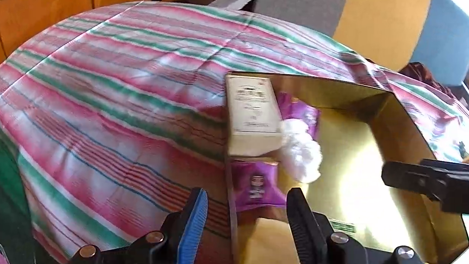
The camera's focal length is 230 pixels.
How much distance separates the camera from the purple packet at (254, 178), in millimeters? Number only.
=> 200
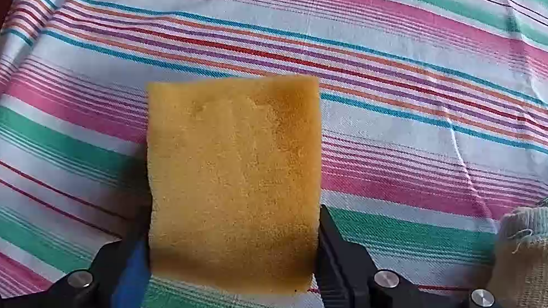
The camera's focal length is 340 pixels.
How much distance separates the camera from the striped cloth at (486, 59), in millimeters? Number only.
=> 144
